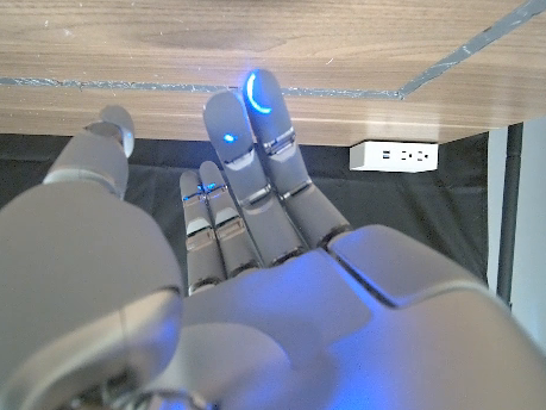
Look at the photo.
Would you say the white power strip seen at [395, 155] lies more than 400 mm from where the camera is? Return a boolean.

True

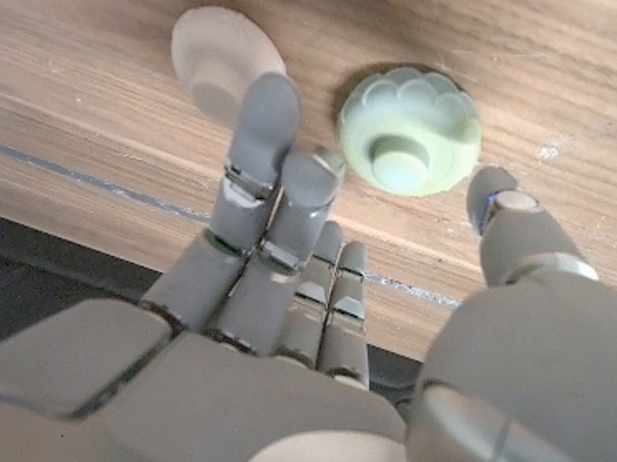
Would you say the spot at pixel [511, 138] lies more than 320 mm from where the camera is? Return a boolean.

False

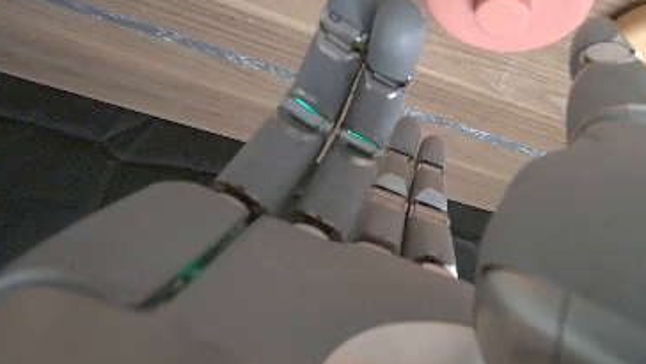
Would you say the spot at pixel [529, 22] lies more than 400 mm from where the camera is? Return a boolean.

False

